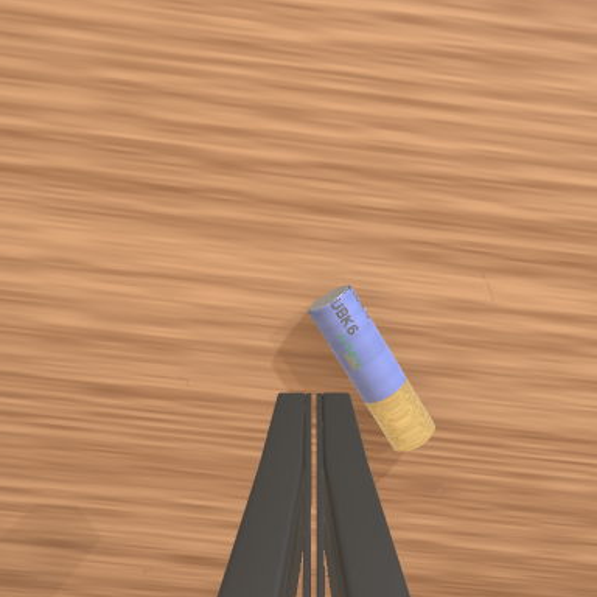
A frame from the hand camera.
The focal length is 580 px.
| the spot at pixel (86,196) depth (from camera) (centimetres) | 16.6 |
| lens-to-battery at (372,369) distance (centimetres) | 16.1 |
| the spot at pixel (588,95) depth (centimetres) | 15.9 |
| the spot at pixel (398,454) distance from lens (centimetres) | 18.2 |
| depth at the spot at pixel (128,69) (centimetres) | 15.9 |
| measured depth of the spot at pixel (195,422) (centimetres) | 17.9 |
| camera range to the spot at pixel (120,78) (centimetres) | 15.9 |
| 3D distance between the spot at pixel (128,69) and the battery at (372,369) (centimetres) | 10.5 |
